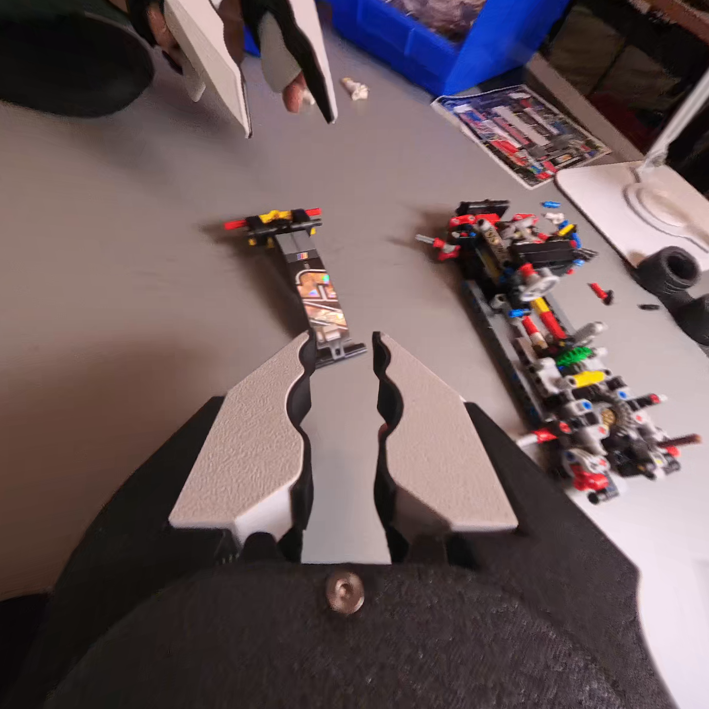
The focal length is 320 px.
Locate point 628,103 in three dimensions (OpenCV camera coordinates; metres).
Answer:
(1.772, -1.623, 2.197)

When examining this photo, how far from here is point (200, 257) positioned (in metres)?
0.224

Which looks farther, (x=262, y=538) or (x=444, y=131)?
(x=444, y=131)

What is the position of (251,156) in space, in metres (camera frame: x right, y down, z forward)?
(-0.090, -0.172, 0.285)

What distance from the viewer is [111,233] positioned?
21.7 cm

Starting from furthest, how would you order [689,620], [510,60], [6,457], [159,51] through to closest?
[510,60], [159,51], [689,620], [6,457]

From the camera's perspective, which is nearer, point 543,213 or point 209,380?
point 209,380

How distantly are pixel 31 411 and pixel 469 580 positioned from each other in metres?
0.209

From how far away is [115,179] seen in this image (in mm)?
240

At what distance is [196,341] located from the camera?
7.65 inches

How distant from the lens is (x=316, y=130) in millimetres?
325

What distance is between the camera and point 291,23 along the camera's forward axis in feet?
0.648

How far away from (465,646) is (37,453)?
0.198 m

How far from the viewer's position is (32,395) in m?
0.160

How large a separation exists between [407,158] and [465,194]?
0.227 ft

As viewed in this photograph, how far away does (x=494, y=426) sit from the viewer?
86mm

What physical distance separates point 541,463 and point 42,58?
475 millimetres

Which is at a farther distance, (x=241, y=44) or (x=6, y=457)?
(x=241, y=44)

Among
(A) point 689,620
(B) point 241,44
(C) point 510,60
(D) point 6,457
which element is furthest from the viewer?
(C) point 510,60

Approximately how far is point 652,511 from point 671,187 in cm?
42.9

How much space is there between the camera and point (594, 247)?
0.334m

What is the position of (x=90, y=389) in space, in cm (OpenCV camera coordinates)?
(-14.0, 1.9, 16.8)

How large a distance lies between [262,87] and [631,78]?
337.5 centimetres
